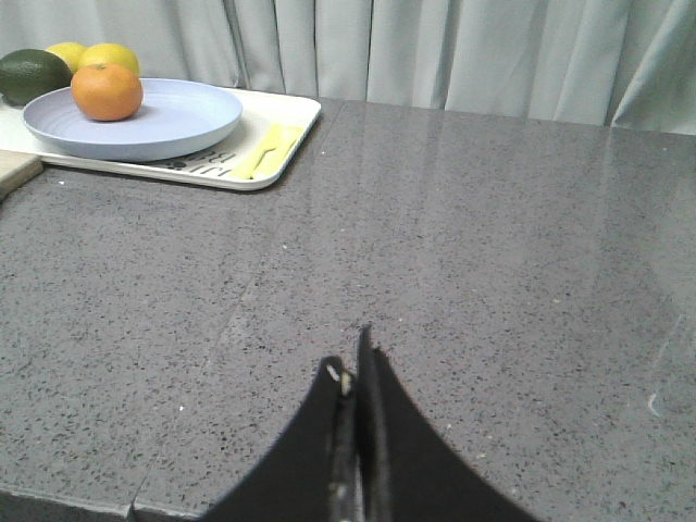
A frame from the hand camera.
> What's the depth to pixel x=75, y=324 (centimeters)?
34.8 centimetres
> checking depth order, pixel x=51, y=175 or pixel x=513, y=479 nearer the camera?
pixel x=513, y=479
> farther from camera: pixel x=693, y=382 or pixel x=201, y=199?
pixel x=201, y=199
> How far do you reckon pixel x=513, y=479 is from pixel x=693, y=382 (centimeters)?
15.1 centimetres
> Distance of pixel x=575, y=284 from the lens (centimeters)?
41.9 centimetres
> is pixel x=685, y=430 further away than 50 centimetres from cam
(Y/N)
N
> how far away is pixel x=75, y=324 from pixel x=201, y=199
Report lengths in centimeters.
18.0 centimetres
